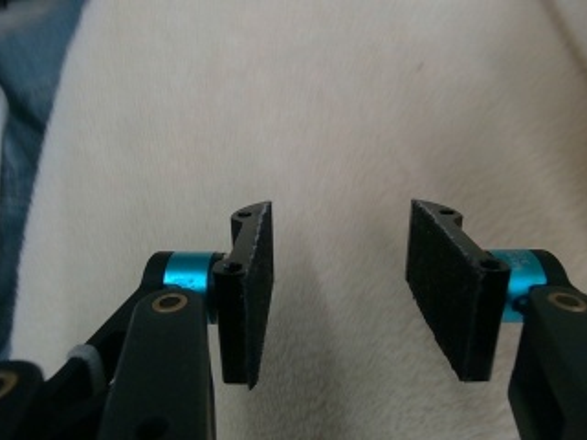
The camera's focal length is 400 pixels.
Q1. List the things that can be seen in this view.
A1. A two-fingered gripper, a pale fuzzy fabric and some dark blue material are in view.

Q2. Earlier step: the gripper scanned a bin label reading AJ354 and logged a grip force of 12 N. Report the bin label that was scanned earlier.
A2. The bin label scanned earlier was AJ354.

Q3. How far is it from the towel at 353,110 over to the spot at pixel 301,222 (centimetres)? Number only.
A3. 5.0

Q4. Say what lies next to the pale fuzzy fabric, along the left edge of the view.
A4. A dark blue material that looks like denim is next to it.

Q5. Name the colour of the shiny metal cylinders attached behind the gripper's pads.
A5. Bright blue

